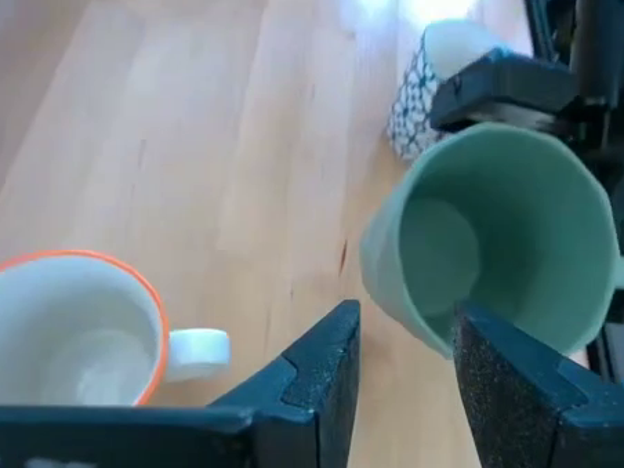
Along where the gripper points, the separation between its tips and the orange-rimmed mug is 11 centimetres.
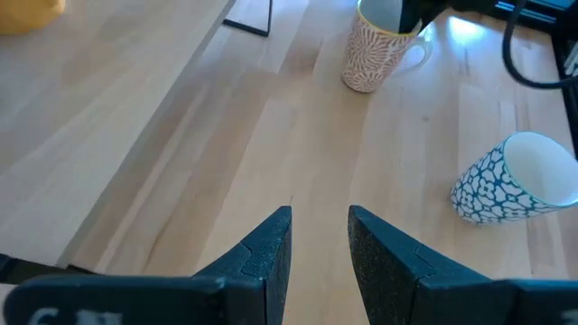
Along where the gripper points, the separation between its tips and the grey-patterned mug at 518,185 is 16 centimetres.
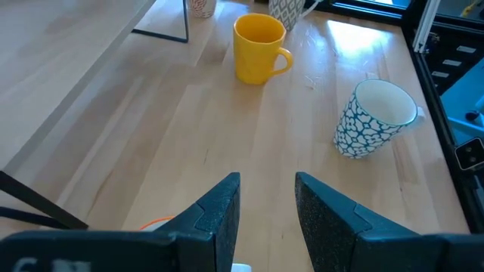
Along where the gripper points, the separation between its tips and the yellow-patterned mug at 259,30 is 40 centimetres.
